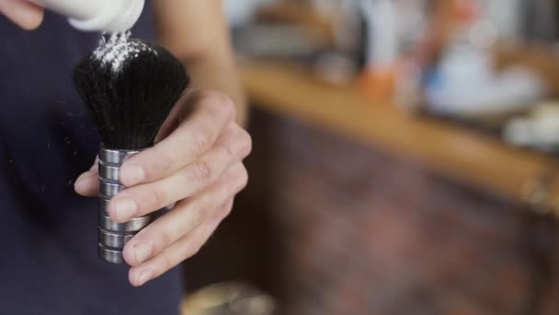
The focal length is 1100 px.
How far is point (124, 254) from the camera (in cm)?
70.6
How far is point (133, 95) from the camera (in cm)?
72.2
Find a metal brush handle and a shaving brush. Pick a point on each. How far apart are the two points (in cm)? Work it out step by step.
Metal brush handle: at (107, 192), depth ≈ 71.1 cm
Shaving brush: at (125, 118), depth ≈ 71.9 cm
Offset across the image ≈ 5.0 cm
Depth offset = 71.9 - 71.1 = 0.8 cm
Straight-line distance = sqrt(offset across the image^2 + depth offset^2) = sqrt(5.0^2 + 0.8^2) = 5.1 cm
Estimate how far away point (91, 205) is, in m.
0.802
